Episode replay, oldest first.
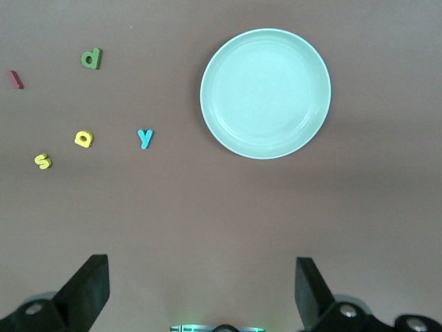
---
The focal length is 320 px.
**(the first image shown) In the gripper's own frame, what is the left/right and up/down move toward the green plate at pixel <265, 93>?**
Translate 7.7 centimeters right and 10.5 centimeters up.

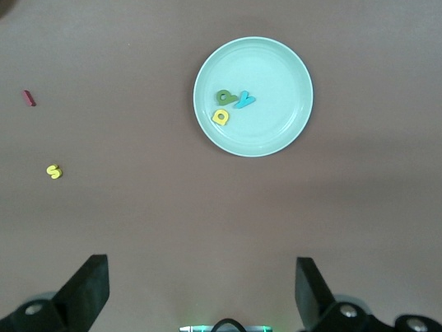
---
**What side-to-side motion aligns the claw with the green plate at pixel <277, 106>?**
Close to 10.5 centimeters right.

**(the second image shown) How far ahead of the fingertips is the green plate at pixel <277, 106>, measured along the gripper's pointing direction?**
Close to 40.2 centimeters.

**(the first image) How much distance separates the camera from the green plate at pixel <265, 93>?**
The camera is 50.4 centimeters from the green plate at pixel <265, 93>.

